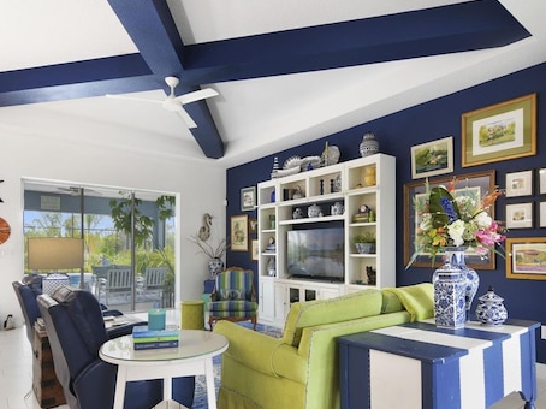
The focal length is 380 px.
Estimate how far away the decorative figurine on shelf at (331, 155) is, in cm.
508.2
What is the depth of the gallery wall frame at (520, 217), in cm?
345.1
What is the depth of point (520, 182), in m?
3.46
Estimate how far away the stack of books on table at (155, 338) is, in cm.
204.9
